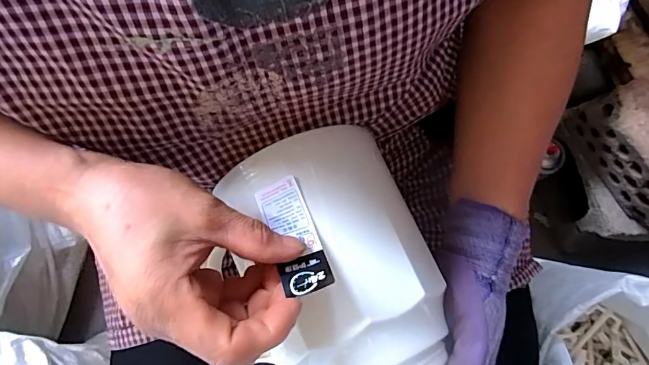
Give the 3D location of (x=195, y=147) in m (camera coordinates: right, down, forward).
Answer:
(-0.082, -0.022, 0.283)

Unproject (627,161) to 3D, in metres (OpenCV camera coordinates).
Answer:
(0.392, -0.027, 0.557)

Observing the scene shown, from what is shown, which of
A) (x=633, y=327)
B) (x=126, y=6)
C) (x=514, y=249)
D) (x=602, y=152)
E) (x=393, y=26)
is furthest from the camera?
(x=602, y=152)

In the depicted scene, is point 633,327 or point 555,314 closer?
point 555,314

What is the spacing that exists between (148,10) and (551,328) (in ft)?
1.382

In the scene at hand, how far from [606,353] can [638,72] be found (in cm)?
38.9

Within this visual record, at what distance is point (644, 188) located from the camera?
1.794ft

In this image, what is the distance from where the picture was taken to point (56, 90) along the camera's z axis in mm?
229

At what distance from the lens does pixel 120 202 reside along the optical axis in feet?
0.697

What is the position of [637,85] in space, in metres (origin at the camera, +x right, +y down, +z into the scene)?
(0.399, -0.123, 0.549)

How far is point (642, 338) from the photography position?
494 millimetres

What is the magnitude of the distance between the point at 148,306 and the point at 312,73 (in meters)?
0.138

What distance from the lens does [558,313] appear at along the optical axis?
16.30 inches

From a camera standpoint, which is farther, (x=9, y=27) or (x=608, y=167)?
(x=608, y=167)

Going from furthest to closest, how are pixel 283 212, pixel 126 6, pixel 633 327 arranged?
pixel 633 327, pixel 283 212, pixel 126 6

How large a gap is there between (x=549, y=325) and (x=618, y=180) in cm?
29.4

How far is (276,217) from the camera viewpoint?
0.884ft

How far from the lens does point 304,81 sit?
239mm

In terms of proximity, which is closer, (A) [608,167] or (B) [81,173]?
(B) [81,173]

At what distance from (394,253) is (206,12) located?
169 mm

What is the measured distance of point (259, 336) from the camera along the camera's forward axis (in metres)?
0.204

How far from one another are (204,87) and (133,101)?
40mm

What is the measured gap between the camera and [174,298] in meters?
0.193
